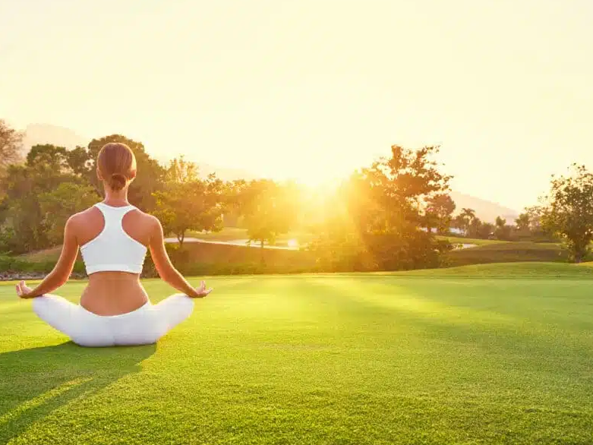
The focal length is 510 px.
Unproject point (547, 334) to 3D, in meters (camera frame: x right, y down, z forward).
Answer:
(2.83, 1.26, 5.70)

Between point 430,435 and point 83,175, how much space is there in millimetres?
76087

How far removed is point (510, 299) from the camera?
10.1 meters

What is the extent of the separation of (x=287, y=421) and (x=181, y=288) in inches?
109

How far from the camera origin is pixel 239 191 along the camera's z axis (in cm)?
5398

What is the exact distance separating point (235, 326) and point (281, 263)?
160 feet

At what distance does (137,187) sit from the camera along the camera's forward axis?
6497 cm

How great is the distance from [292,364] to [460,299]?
7045mm

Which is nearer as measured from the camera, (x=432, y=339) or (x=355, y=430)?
(x=355, y=430)

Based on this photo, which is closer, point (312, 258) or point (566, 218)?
point (566, 218)

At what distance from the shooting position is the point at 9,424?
303 centimetres

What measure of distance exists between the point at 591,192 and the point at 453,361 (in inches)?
1549

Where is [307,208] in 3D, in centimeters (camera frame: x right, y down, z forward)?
(140, -171, 6144)

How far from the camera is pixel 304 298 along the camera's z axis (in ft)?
36.6

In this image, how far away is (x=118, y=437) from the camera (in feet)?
9.35

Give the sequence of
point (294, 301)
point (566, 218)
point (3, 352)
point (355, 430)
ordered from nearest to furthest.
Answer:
1. point (355, 430)
2. point (3, 352)
3. point (294, 301)
4. point (566, 218)

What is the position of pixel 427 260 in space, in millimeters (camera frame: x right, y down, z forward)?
(11513, 3278, 44399)

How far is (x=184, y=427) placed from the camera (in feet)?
9.66

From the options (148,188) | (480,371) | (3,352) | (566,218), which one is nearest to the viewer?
(480,371)

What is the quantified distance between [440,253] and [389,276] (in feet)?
77.9

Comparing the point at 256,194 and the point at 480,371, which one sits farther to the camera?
the point at 256,194

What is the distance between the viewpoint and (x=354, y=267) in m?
44.5

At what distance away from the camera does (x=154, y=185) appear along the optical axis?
6702 cm
